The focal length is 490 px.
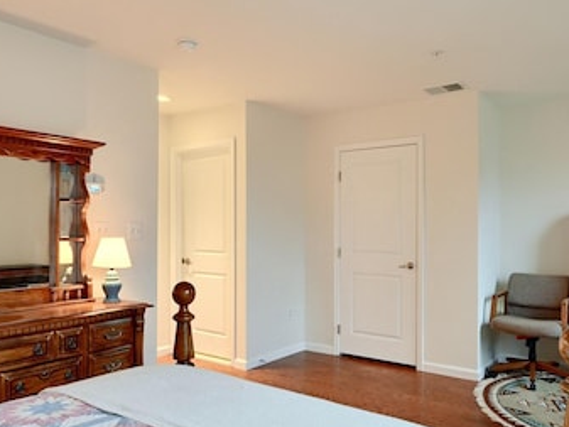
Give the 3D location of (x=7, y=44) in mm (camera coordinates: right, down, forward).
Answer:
(-1554, -946, 2822)

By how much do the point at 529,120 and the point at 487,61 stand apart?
1486 millimetres

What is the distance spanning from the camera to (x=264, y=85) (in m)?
3.91

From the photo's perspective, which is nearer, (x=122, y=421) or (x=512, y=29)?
(x=122, y=421)

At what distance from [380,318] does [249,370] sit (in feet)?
4.34

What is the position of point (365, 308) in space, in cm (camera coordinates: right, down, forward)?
(79, 92, 470)

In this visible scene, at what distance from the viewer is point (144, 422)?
139 cm

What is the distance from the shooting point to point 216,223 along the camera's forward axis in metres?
4.70

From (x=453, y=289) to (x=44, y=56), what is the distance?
3521 mm

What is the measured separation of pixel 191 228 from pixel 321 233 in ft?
4.31

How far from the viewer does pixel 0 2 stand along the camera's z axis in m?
2.55

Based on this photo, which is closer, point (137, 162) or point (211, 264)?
point (137, 162)

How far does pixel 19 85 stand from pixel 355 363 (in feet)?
11.5

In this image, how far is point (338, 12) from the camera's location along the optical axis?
2604mm

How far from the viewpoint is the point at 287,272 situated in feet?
16.1

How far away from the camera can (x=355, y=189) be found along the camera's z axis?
188 inches

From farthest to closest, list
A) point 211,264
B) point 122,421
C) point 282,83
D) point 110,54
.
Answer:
point 211,264 > point 282,83 > point 110,54 > point 122,421

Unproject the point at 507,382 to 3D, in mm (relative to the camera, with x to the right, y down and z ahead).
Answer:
(1815, 1376, 3890)

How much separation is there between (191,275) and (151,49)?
94.4 inches

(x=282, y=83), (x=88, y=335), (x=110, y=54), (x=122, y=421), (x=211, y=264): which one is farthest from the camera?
(x=211, y=264)

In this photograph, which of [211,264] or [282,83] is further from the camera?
[211,264]

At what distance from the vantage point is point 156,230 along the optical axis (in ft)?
11.6

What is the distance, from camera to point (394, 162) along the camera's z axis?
454 centimetres
